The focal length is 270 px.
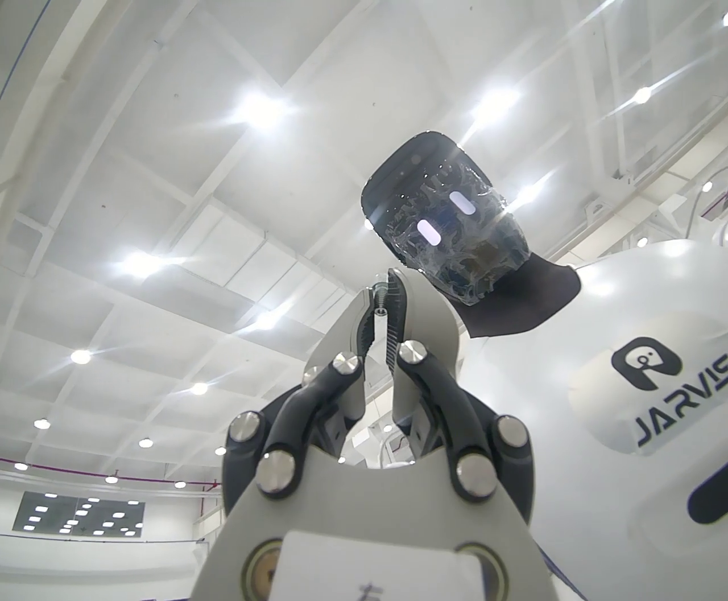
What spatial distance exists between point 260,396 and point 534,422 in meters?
6.451

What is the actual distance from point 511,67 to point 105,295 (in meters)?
6.252

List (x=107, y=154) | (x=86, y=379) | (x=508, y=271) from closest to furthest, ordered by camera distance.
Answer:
(x=508, y=271) < (x=107, y=154) < (x=86, y=379)

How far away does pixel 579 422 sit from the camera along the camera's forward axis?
17.1 cm

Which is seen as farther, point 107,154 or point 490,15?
point 107,154

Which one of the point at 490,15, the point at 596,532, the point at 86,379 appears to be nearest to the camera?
the point at 596,532

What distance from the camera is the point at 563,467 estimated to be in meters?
0.169

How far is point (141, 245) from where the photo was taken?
12.451 feet

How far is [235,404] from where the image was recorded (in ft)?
18.025

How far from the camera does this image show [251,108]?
3146 mm

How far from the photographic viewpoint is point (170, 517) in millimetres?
5450

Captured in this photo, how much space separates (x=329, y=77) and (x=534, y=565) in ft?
12.589

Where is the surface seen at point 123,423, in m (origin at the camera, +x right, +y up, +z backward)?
(-4.753, -2.610, -4.706)

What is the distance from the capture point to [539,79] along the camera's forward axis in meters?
3.189

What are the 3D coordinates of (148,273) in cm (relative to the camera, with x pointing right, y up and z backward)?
(-344.7, 18.2, -393.8)

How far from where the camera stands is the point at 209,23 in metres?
2.581

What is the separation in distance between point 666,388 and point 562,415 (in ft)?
0.194

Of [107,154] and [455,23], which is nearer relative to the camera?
[455,23]

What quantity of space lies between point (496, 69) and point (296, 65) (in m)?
2.285

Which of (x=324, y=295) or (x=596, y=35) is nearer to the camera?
(x=596, y=35)

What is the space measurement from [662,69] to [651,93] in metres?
0.274

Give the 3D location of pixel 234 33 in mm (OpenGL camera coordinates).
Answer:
(-1480, 2630, -2663)

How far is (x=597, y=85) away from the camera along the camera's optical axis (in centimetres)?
322.1
